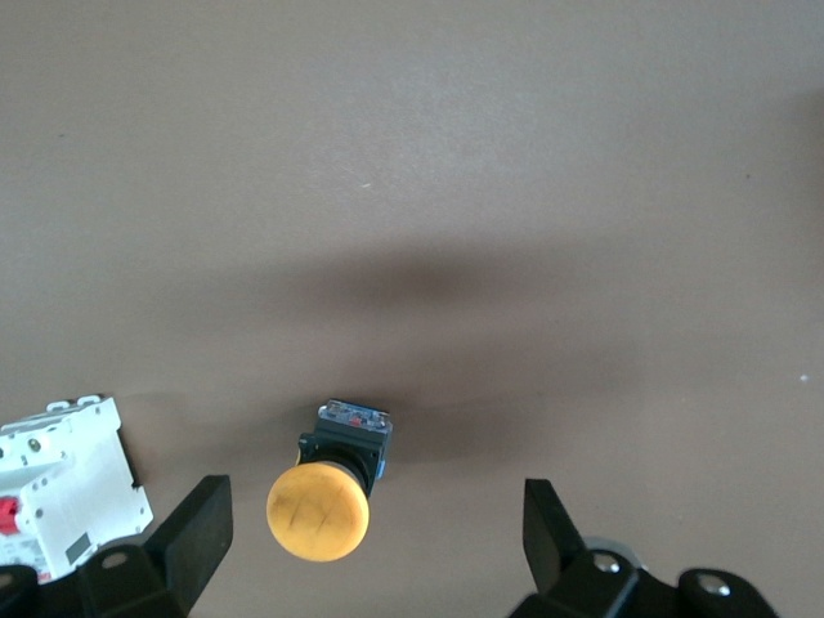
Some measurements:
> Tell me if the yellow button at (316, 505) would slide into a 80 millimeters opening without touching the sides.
Yes
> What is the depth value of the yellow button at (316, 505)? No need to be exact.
It's roughly 0.18 meters from the lens.
